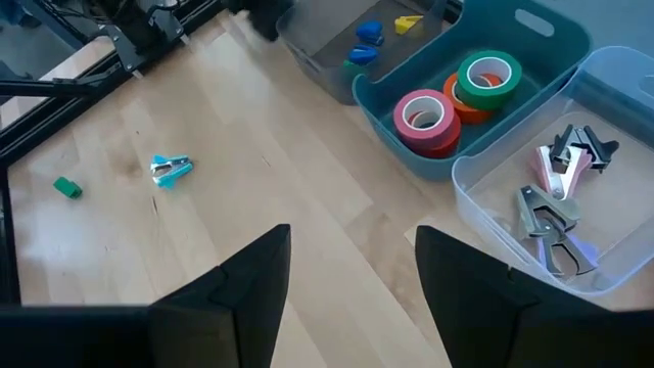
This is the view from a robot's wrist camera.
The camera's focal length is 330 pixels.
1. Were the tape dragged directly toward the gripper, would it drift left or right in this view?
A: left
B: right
A
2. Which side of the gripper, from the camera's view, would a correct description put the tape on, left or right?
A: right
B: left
A
